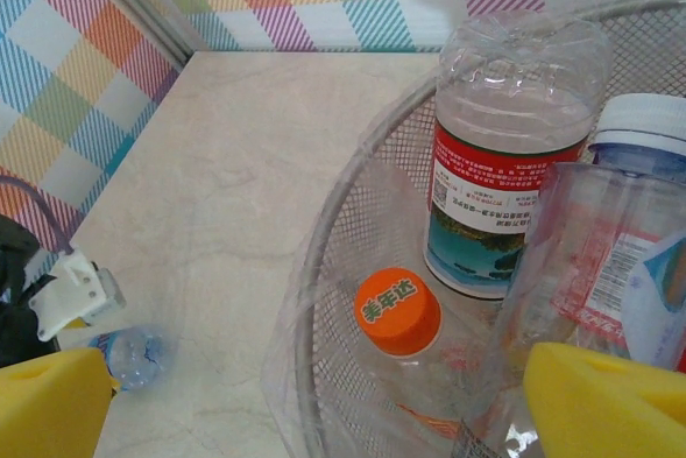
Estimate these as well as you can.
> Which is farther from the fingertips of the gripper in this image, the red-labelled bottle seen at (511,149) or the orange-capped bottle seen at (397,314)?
The red-labelled bottle
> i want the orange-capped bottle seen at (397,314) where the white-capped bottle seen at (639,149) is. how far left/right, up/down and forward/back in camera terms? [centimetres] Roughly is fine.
Right by 8 cm / up by 6 cm / back by 2 cm
